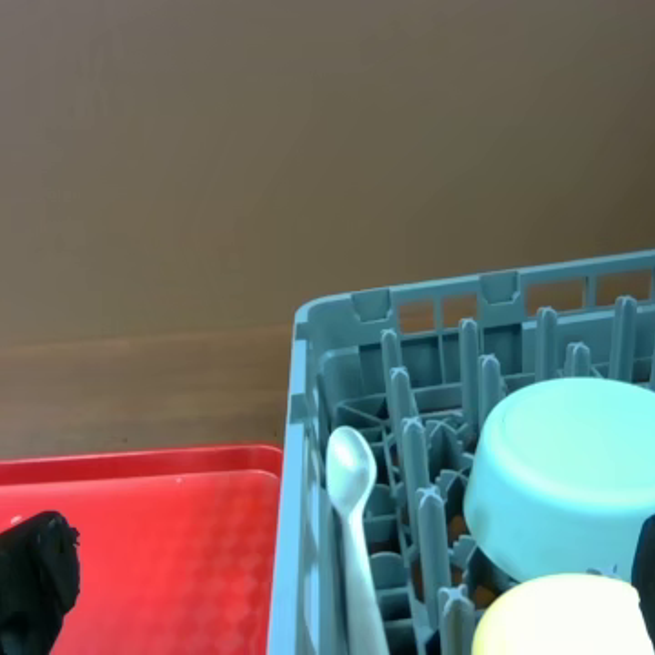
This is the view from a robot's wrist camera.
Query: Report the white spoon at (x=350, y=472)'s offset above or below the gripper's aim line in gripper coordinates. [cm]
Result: 13.5 down
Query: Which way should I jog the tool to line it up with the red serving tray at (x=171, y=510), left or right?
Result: left
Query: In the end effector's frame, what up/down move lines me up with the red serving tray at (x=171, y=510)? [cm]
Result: 20.5 down
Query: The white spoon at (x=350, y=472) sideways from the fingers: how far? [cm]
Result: 0.4 to the left
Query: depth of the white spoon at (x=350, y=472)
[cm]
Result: 32.3
